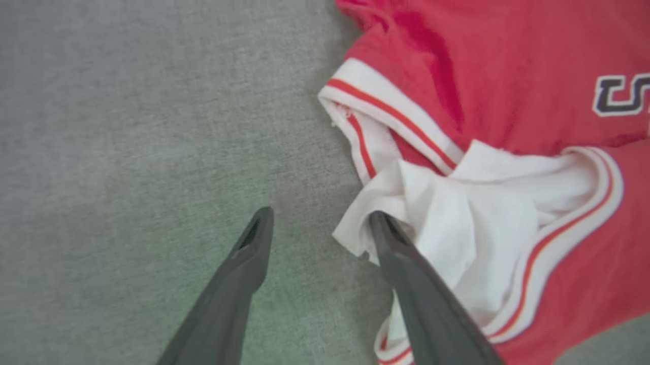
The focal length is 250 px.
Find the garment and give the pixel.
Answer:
(508, 76)

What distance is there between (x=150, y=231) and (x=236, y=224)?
39 mm

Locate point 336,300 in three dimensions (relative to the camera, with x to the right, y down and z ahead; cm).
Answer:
(0.7, 5.7, 11.1)

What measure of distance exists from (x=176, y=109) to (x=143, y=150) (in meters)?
0.03

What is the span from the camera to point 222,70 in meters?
0.12

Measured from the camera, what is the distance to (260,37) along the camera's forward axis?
0.12m

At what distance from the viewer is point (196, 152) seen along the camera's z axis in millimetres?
116

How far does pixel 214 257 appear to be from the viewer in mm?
111

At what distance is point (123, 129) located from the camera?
11.6cm

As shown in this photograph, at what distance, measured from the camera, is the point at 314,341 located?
11.0 cm

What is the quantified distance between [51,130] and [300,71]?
4.94 inches

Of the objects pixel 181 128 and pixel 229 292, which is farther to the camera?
pixel 181 128

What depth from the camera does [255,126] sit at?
0.12 m

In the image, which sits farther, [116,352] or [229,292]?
[116,352]

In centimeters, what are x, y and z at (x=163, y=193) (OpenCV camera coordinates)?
(-7.3, 0.9, 11.3)

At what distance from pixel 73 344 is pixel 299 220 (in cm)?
11.7

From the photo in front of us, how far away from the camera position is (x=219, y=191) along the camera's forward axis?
0.11 m
